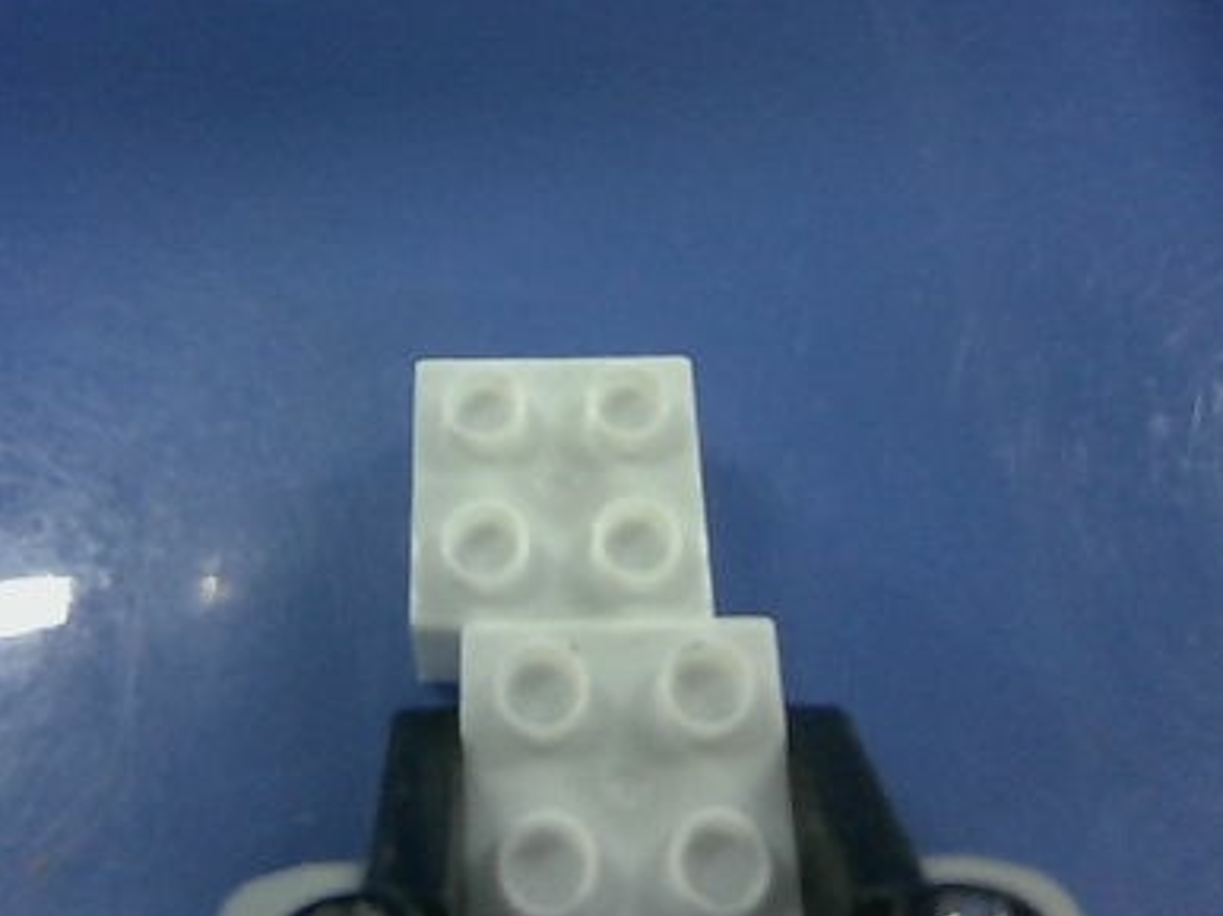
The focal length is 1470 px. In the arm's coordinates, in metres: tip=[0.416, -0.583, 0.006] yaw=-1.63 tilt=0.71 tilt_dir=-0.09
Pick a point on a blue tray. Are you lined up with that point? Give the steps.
Blue tray: pixel (125, 144)
Going straight down, the gripper lands at: (618, 800)
Offset right in the image ≈ -0.066 m
Offset up in the image ≈ 0.092 m
Image right, in the arm's axes = (cos(yaw), sin(yaw)) = (cos(-1.63), sin(-1.63)) = (-0.059, -0.998)
Image up, in the arm's axes = (-sin(yaw), cos(yaw)) = (0.998, -0.059)
Move = offset right × image right + offset up × image up = -0.066 × (-0.059, -0.998) + 0.092 × (0.998, -0.059) = (0.096, 0.060) m
Goal = tip + move = (0.416, -0.583) + (0.096, 0.060) = (0.512, -0.523) m
Length of the move = √(0.096² + 0.060²) = 0.113 m
Lined up (within 0.02 m)? 0.113 ≥ 0.02, so no
